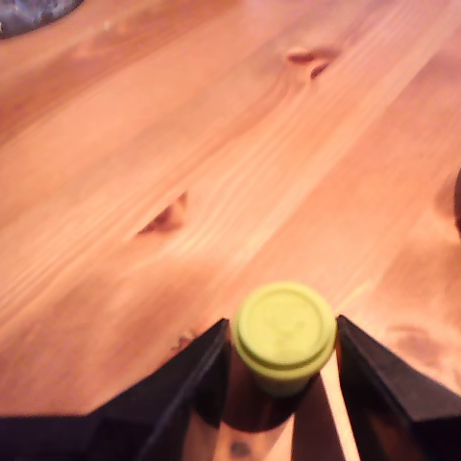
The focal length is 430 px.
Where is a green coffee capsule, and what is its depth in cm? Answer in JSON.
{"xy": [284, 335], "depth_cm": 12.5}
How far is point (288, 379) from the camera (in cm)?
12.1
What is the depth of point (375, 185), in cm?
20.5
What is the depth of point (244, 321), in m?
0.129
